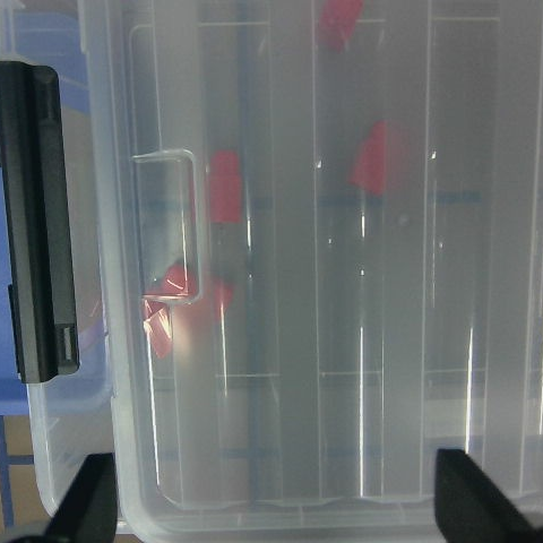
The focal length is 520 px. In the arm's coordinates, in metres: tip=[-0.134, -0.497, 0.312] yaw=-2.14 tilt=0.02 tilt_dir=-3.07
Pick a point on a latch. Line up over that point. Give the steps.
Latch: at (35, 226)
Where the gripper would land: (244, 293)
Offset right in the image ≈ -0.120 m
Offset up in the image ≈ 0.068 m
Image right, in the arm's axes = (cos(yaw), sin(yaw)) = (cos(-2.14), sin(-2.14)) = (-0.539, -0.842)
Image up, in the arm's axes = (-sin(yaw), cos(yaw)) = (0.842, -0.539)
Move = offset right × image right + offset up × image up = -0.120 × (-0.539, -0.842) + 0.068 × (0.842, -0.539) = (0.122, 0.064) m
New position = tip + move = (-0.134, -0.497) + (0.122, 0.064) = (-0.012, -0.433) m
Distance to move = √(0.122² + 0.064²) = 0.138 m
Lined up before the move (within 0.02 m)? 0.138 ≥ 0.02, so no
